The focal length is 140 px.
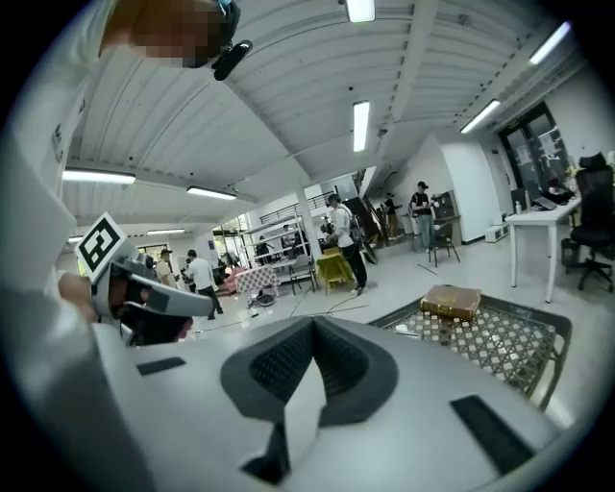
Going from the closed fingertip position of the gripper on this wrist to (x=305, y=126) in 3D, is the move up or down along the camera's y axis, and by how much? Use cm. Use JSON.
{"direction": "up", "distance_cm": 196.8}

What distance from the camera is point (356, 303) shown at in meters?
1.98

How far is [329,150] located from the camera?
2.84 meters

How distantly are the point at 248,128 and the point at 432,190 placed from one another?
4.43 meters

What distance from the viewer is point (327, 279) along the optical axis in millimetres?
2545

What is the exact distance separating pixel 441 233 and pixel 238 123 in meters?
3.70

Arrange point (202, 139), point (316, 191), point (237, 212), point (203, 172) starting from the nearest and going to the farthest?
1. point (202, 139)
2. point (203, 172)
3. point (237, 212)
4. point (316, 191)

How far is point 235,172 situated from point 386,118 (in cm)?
315.3

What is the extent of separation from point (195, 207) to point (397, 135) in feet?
17.51

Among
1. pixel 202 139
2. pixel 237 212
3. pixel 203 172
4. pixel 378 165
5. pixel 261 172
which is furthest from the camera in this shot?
pixel 237 212

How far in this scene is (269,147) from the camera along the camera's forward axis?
2232mm

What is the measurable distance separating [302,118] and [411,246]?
3.90 metres

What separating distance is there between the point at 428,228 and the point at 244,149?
13.716 ft

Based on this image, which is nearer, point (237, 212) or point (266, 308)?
point (266, 308)

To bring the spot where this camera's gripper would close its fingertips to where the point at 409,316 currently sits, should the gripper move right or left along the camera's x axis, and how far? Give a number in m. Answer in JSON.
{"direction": "right", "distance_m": 0.413}

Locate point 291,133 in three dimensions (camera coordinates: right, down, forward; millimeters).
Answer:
(-353, -1859, 2052)

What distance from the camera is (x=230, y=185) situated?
304.8 centimetres

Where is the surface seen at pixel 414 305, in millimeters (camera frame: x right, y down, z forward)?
(464, 275, 556)

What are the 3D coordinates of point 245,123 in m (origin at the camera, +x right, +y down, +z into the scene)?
(-0.929, -1.675, 1.549)

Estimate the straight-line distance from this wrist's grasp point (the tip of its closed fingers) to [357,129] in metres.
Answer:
2.48

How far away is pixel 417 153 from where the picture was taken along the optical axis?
3.20 m

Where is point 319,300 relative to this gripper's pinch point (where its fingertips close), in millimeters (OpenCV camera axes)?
(122, 913, 2324)

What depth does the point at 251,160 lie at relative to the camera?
2.45 metres

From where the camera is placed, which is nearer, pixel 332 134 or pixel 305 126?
pixel 305 126

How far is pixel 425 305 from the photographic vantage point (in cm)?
48.2

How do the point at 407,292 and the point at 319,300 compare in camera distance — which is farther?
the point at 319,300

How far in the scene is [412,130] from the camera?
7.645ft
